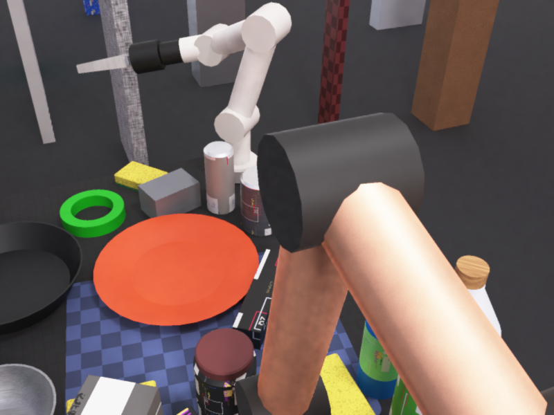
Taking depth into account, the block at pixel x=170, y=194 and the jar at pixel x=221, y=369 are 459 millimeters apart.
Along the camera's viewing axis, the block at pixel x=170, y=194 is 1064 millimeters out.
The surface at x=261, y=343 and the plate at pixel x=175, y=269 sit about 216 millimeters from each other.
